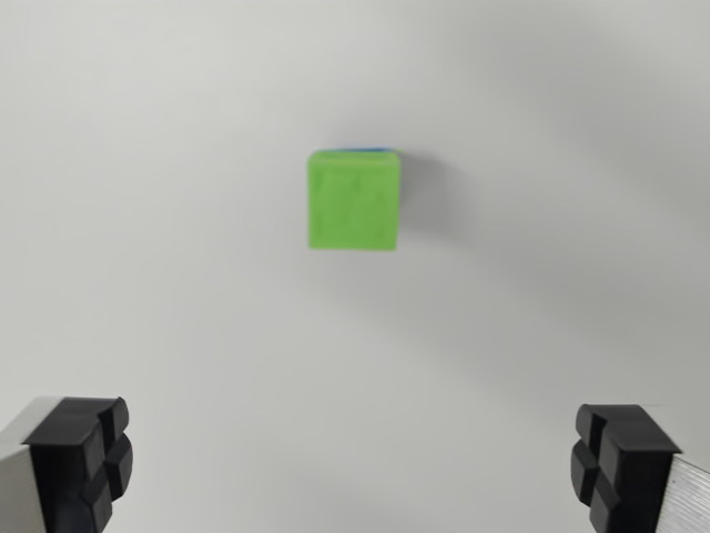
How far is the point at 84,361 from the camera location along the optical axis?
472 mm

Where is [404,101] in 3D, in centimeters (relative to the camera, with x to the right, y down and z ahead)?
(3.0, -12.4, 41.9)

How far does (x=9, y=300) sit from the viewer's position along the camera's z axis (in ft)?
1.505

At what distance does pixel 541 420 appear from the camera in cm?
48.5

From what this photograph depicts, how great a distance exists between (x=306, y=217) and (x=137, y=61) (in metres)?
0.165

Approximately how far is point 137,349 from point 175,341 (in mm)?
33

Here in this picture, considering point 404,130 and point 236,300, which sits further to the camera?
point 236,300

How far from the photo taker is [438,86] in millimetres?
416

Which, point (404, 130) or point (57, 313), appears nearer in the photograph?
point (404, 130)

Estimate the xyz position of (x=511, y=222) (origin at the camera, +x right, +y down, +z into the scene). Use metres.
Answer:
(0.116, -0.036, 0.441)

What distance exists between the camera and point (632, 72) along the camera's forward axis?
0.412 m

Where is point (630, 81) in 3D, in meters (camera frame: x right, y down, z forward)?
(0.195, -0.136, 0.414)

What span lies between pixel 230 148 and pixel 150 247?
0.102 meters

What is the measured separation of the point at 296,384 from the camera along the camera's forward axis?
47.7 centimetres

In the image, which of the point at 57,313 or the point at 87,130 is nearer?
the point at 87,130

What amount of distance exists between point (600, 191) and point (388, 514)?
333 millimetres

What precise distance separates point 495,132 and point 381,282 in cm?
14.5

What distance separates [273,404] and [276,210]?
0.168m

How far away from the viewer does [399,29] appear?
405mm

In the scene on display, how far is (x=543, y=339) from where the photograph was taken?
0.465 metres

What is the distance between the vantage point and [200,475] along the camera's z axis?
0.501 meters
